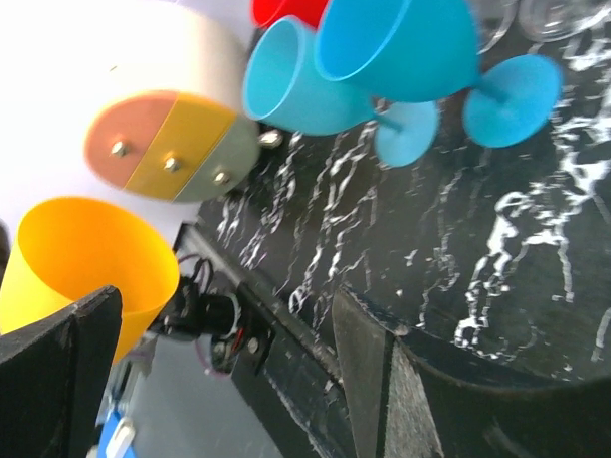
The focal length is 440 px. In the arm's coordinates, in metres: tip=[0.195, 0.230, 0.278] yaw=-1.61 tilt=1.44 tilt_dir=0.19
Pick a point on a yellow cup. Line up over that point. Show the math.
Yellow cup: at (88, 247)
Where the gripper would land: (593, 356)
Gap right in the image ~ -0.112 m
Gap up in the image ~ 0.055 m
Image right, in the arm's axes = (cos(yaw), sin(yaw)) = (cos(-1.61), sin(-1.61)) = (-0.039, -0.999)
Image up, in the arm's axes = (-sin(yaw), cos(yaw)) = (0.999, -0.039)
Move = gap right * image right + gap up * image up = -0.112 * (-0.039, -0.999) + 0.055 * (0.999, -0.039) = (0.059, 0.110) m
Target = tip + move = (0.195, 0.230) + (0.059, 0.110) = (0.254, 0.340) m
Distance to move = sqrt(0.059**2 + 0.110**2) = 0.125 m
Lined up before moving (within 0.02 m)? 0.125 >= 0.02, so no
